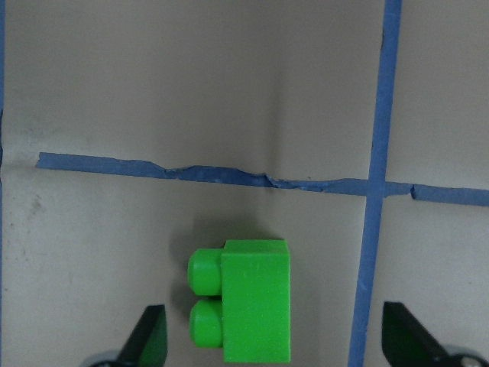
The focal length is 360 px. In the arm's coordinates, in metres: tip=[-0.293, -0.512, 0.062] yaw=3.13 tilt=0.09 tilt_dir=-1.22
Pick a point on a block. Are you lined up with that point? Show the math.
Block: pixel (247, 321)
Where the gripper would land: (270, 289)
Error right in the picture ≈ -0.013 m
Error up in the picture ≈ -0.018 m
Picture right, in the arm's axes = (cos(yaw), sin(yaw)) = (cos(3.13), sin(3.13)) = (-1.000, 0.012)
Picture up, in the arm's axes = (-sin(yaw), cos(yaw)) = (-0.012, -1.000)
Move = error right × picture right + error up × picture up = -0.013 × (-1.000, 0.012) + (-0.018) × (-0.012, -1.000) = (0.013, 0.018) m
New position = tip + move = (-0.293, -0.512) + (0.013, 0.018) = (-0.280, -0.494) m
Length of the move = √(0.013² + 0.018²) = 0.022 m
Lined up (within 0.02 m)? 0.022 ≥ 0.02, so no
